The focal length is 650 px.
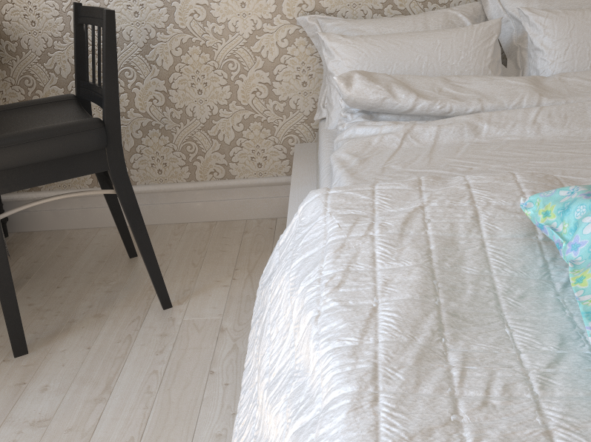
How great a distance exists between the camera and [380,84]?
1692 mm

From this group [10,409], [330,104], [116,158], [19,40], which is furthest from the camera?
[19,40]

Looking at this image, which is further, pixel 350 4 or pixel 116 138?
pixel 350 4

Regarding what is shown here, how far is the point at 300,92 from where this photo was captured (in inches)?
88.5

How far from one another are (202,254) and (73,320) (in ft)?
1.60

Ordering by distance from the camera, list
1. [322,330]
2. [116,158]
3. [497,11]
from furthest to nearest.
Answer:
[497,11] > [116,158] > [322,330]

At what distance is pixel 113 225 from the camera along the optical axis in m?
2.47

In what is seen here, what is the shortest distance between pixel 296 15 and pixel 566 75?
2.85ft

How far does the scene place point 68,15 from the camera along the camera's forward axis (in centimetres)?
216

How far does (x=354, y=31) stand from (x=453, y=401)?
1.50 m

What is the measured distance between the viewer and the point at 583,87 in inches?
67.6

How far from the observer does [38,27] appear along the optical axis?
218cm

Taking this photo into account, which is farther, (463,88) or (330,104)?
(330,104)

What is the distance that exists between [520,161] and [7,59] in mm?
1767

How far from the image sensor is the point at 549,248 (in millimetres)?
985

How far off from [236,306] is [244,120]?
0.72 metres

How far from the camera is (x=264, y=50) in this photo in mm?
2192

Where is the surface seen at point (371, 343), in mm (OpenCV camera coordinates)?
(89, 144, 806)

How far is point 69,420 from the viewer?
59.5 inches

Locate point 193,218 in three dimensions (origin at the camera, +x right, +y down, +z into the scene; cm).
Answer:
(-38, -1, 245)

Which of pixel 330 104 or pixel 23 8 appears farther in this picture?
pixel 23 8

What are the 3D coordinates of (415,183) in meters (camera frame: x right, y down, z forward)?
(0.21, -0.07, 1.16)

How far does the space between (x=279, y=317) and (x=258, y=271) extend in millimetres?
1030
